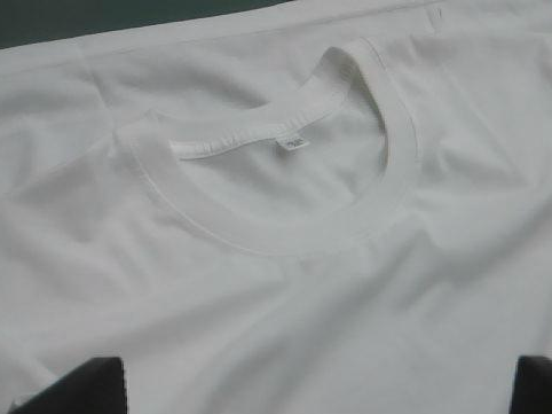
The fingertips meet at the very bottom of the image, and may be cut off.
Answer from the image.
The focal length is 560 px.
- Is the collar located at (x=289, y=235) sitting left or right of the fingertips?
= left
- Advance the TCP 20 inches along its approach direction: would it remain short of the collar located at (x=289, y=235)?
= Nope
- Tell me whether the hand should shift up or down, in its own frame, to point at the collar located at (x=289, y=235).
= Down
